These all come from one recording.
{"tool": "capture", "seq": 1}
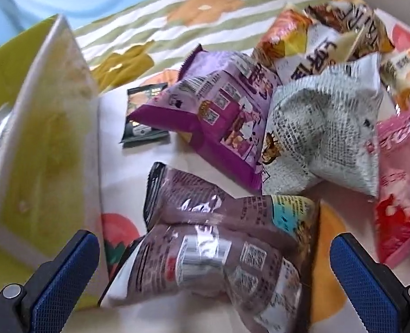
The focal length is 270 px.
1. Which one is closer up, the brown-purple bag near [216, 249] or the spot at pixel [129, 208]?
The brown-purple bag near [216, 249]
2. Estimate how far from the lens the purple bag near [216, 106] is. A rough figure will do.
20 cm
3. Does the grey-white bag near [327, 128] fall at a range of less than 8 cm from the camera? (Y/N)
N
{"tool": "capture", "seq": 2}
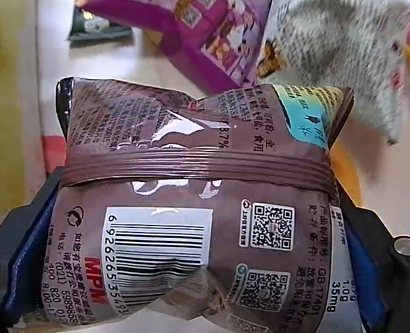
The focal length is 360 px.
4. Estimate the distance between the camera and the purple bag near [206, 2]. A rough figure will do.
19 cm
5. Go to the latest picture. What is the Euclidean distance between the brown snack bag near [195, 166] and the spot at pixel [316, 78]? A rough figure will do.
12 cm
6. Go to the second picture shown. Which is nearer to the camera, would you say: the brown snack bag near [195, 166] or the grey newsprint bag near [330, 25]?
The brown snack bag
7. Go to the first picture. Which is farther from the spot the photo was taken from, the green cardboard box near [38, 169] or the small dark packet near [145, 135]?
The small dark packet
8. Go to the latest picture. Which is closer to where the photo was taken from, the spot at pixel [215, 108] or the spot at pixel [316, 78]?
The spot at pixel [215, 108]
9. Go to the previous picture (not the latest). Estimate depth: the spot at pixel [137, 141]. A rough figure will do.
27 cm
